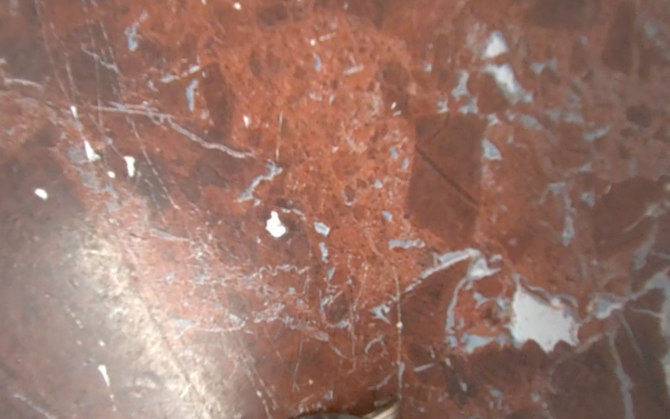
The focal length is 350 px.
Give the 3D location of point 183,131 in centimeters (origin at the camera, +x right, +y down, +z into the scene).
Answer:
(-4.1, -1.9, 9.5)

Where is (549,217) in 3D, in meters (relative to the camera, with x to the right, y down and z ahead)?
(0.059, 0.003, 0.100)

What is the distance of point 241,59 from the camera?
0.316 feet

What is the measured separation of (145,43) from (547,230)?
0.389 feet

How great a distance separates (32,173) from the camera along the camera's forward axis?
9.3cm

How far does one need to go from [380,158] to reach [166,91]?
0.060 m

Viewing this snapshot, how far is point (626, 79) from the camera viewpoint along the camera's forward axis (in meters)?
0.102

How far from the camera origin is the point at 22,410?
3.60 inches

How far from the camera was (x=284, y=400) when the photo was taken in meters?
0.095

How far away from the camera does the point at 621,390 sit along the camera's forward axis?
0.330 ft

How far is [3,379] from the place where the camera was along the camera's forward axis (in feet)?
0.299

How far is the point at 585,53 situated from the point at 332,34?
6.7 centimetres

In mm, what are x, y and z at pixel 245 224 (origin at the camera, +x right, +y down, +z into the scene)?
(-25, 4, 96)

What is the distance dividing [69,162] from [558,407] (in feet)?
0.497

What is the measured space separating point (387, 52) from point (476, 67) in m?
0.024

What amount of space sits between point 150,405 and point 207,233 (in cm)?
4.9

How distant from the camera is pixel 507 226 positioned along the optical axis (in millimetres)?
99

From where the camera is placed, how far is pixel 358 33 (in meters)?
0.098
